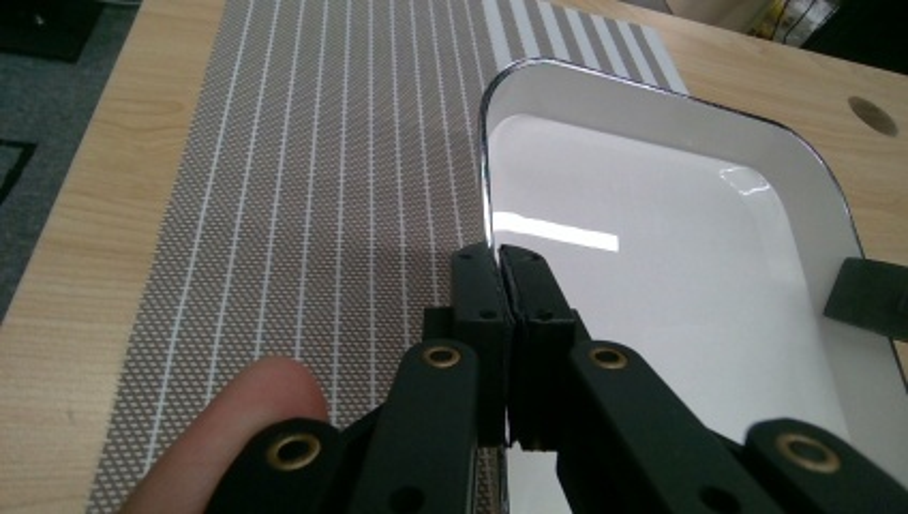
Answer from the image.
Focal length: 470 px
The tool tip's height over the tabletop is 2.7 inches.
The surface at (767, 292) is 2.0 inches above the tabletop.
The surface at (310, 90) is 0.0 inches above the tabletop.
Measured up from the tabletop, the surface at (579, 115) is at 2.5 inches.
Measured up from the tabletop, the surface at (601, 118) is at 2.5 inches.
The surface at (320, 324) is 0.0 inches above the tabletop.
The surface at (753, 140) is 2.8 inches above the tabletop.
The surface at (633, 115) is 2.7 inches above the tabletop.
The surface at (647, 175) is 2.2 inches above the tabletop.
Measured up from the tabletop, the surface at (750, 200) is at 2.2 inches.
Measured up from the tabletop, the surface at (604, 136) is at 2.3 inches.
